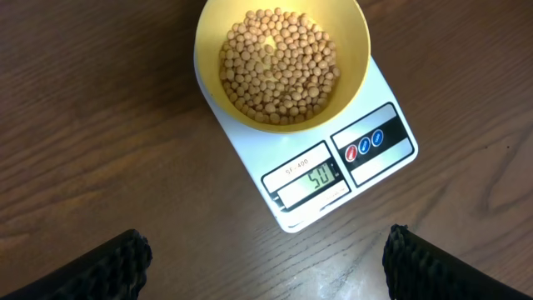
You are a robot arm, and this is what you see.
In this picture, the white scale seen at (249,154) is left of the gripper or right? left
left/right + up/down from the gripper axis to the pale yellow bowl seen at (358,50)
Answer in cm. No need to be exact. right by 7 cm; up by 5 cm
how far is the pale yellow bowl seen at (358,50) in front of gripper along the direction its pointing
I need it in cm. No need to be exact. 14 cm
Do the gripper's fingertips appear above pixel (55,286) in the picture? yes
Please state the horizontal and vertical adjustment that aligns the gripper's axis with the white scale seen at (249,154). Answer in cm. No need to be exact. left by 2 cm; down by 4 cm
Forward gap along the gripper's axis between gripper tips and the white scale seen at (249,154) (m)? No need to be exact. 0.14 m
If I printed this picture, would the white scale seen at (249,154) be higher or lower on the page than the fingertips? higher
